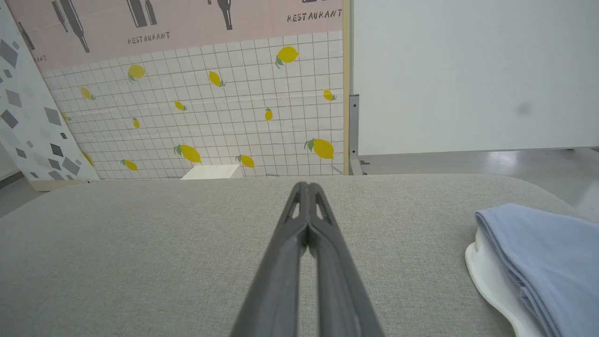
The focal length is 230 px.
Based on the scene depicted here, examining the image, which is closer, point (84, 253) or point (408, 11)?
point (84, 253)

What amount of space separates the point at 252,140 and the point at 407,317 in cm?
84.7

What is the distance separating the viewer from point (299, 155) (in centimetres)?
96.0

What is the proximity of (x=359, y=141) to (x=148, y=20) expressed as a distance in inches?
36.85

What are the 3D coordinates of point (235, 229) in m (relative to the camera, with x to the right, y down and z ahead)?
(-0.091, 0.086, 0.322)

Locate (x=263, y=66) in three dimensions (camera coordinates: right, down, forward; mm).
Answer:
(-129, -358, 808)

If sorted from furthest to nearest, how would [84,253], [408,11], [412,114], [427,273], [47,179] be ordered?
[47,179], [412,114], [408,11], [84,253], [427,273]

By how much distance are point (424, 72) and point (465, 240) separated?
83.1cm

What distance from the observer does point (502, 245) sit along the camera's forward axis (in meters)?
0.225

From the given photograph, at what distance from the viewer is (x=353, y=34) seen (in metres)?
0.862

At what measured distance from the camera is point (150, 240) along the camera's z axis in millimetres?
315

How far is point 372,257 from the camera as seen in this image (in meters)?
0.259

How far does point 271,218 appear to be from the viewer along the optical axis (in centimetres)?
33.7

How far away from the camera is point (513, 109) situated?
36.17 inches

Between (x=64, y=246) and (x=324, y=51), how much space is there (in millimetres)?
797

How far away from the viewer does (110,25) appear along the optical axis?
0.787 m

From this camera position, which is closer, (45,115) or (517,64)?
(517,64)

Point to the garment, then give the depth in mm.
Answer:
[548,257], 209 mm
